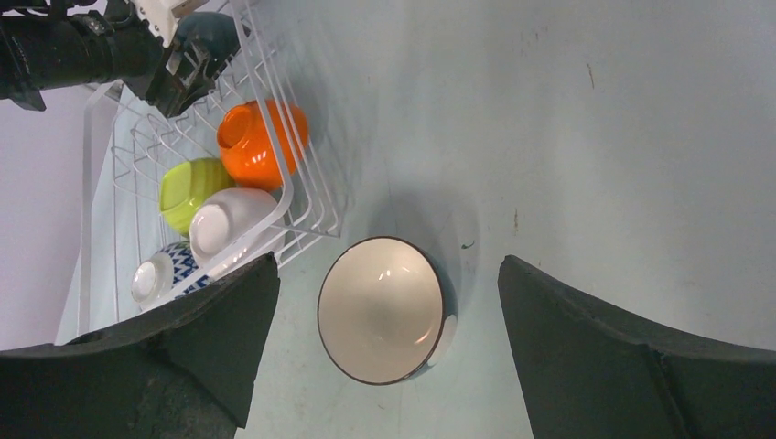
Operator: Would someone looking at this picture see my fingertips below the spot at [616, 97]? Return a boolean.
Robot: true
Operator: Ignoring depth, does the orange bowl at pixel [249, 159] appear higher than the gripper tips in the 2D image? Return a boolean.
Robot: true
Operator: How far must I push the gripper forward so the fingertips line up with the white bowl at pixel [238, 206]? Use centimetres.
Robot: 18.3 cm
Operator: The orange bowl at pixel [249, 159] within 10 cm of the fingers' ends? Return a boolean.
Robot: false
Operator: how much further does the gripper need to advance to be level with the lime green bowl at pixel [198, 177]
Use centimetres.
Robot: 25.0 cm
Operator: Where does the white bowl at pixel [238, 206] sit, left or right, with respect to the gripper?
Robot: left
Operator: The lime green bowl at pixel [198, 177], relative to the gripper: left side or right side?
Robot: left
